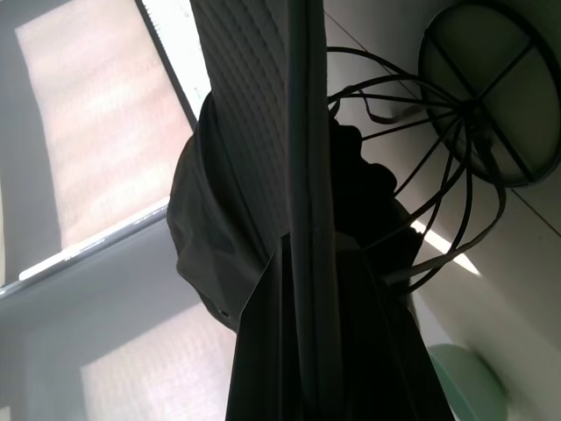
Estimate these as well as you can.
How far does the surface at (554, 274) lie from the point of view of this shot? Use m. 0.245 m
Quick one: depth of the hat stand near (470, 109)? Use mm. 228 mm
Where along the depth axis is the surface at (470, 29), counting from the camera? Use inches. 8.1 in
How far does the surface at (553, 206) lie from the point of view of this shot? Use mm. 213 mm
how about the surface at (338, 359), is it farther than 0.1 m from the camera No
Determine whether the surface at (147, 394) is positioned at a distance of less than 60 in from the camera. Yes
